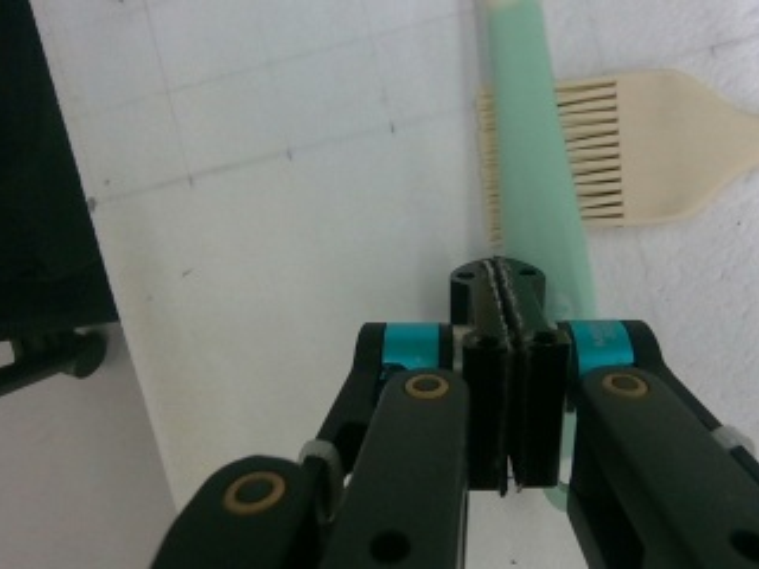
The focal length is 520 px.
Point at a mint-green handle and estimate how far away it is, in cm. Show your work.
Pixel: (541, 219)
Opposite edges: (498, 166), (566, 153)
Apparent size = sqrt((566 - 498)^2 + (166 - 153)^2) = 69 px
True size ≈ 1.4 cm
Distance from the camera = focal length * true size / apparent size = 520 * 1.4 / 69 = 10.6 cm
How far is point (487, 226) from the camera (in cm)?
11.4
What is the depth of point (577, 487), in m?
0.075
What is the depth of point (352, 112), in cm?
11.4
